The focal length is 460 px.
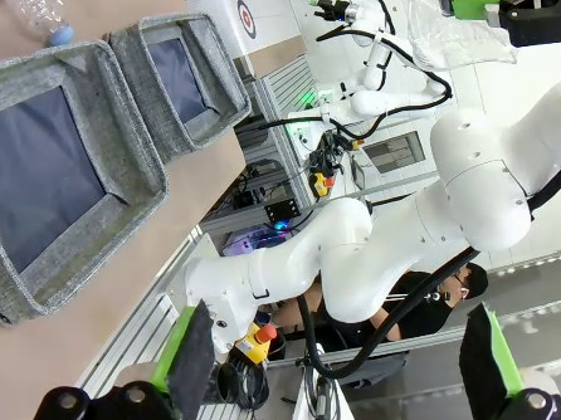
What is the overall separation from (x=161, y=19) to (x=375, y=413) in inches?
118.23

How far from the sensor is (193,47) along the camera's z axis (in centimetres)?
85.7

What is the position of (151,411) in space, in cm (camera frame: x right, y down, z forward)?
(-3.0, 4.6, 9.5)

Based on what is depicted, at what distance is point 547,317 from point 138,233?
3446 mm

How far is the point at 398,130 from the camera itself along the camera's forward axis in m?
3.01

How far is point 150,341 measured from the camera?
79.6 cm

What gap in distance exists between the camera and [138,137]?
0.56 m

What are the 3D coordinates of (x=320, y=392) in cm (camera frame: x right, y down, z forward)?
(10.1, 49.5, 116.7)

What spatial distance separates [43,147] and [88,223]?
0.356ft

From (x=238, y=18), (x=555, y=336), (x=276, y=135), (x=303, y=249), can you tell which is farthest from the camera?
(x=555, y=336)

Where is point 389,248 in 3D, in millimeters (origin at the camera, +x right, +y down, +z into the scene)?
(182, 65, 752)

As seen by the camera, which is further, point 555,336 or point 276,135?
point 555,336

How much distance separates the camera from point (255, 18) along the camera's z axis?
1941 mm

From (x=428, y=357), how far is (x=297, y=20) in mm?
2559

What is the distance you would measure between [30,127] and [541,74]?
3.43m

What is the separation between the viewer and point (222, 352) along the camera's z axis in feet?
3.20

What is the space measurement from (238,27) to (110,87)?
4.315ft

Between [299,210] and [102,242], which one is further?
[299,210]

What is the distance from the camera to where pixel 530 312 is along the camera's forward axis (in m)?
3.17

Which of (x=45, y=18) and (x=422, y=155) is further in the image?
(x=422, y=155)

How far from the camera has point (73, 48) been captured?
0.46 meters

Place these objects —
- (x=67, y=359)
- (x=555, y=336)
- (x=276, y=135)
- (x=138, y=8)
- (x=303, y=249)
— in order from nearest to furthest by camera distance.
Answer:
(x=67, y=359) < (x=138, y=8) < (x=303, y=249) < (x=276, y=135) < (x=555, y=336)

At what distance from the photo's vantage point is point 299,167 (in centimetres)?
197.1
